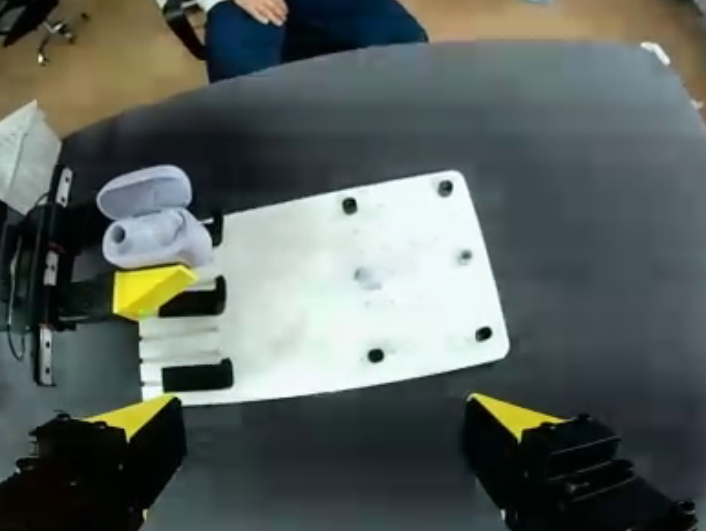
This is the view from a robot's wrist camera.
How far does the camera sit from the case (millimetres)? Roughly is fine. 160mm
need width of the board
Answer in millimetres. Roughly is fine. 218mm
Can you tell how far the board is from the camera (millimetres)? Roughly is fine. 289mm
